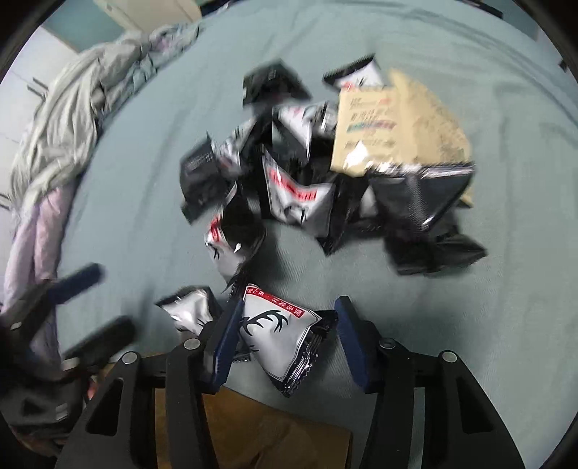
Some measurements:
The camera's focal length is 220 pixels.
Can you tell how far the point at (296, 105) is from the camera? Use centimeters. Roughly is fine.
16 cm.
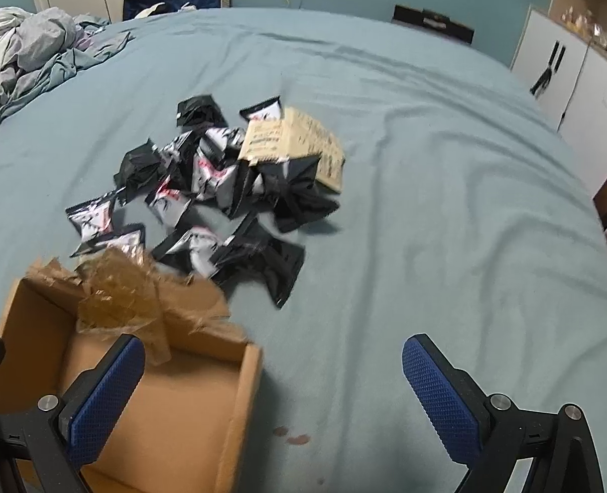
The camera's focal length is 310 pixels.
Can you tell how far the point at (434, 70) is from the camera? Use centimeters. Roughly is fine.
50 cm.
